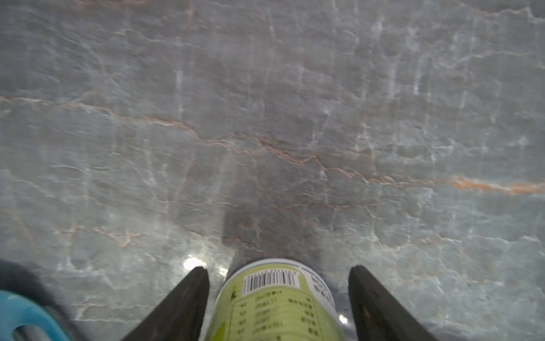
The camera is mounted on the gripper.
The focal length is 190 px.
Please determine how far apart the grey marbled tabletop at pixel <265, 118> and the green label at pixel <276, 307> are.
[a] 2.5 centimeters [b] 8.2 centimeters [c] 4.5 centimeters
b
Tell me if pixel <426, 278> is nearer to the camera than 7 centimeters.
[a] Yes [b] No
b
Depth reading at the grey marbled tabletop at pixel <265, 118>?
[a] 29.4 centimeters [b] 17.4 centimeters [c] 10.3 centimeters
c
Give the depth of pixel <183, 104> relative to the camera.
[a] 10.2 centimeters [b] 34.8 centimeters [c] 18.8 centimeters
a
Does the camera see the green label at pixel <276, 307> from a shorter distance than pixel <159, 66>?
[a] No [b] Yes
b
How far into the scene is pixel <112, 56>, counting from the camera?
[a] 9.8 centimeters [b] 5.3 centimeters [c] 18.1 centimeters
a
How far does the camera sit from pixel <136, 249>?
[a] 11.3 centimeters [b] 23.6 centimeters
a
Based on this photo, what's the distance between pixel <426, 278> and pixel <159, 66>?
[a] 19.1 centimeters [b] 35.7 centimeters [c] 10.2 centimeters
a
